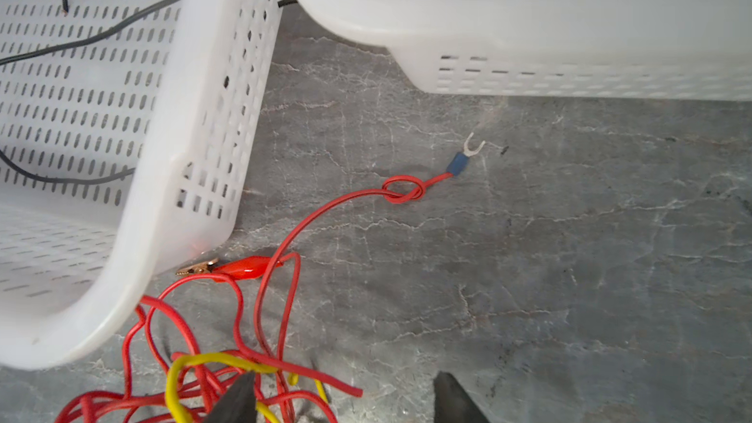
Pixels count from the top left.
left or right for the basket at pixel <17, 264>
A) right
B) left
-> B
What forward advance puts the fingertips level with the basket at pixel <17, 264>?
A) 49 mm
B) 29 mm
C) 18 mm
D) 11 mm
-> A
